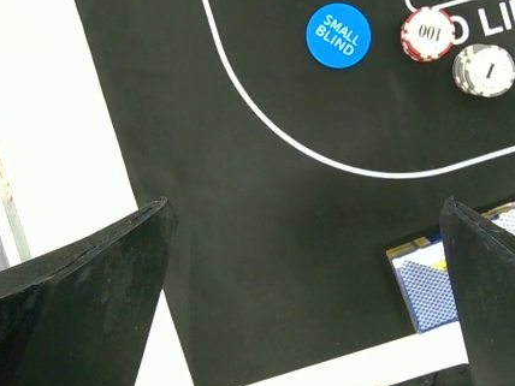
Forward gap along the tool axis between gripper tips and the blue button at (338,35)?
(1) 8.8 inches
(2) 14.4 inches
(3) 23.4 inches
1
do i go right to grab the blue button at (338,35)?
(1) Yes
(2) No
1
